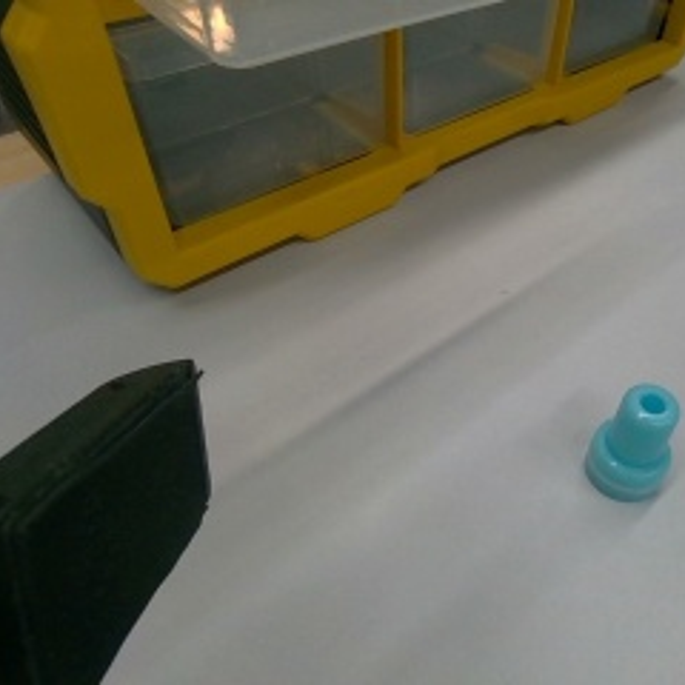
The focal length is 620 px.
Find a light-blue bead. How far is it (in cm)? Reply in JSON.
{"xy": [629, 449], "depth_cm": 19.2}
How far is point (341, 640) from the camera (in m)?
0.168
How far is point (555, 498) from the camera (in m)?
0.202
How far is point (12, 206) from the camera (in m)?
0.299
